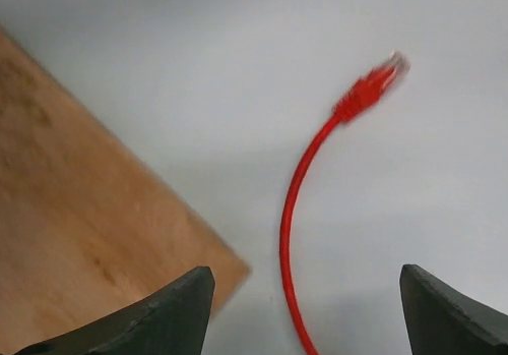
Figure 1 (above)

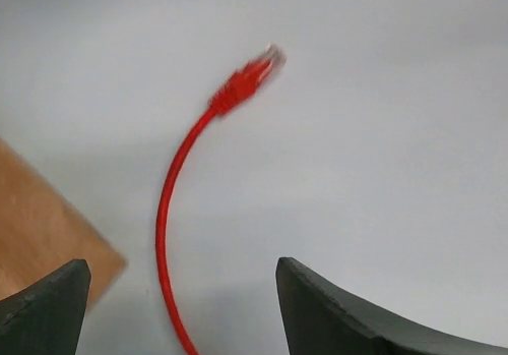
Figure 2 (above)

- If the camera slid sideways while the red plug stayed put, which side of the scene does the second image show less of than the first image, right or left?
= left
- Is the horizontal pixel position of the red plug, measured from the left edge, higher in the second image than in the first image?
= no
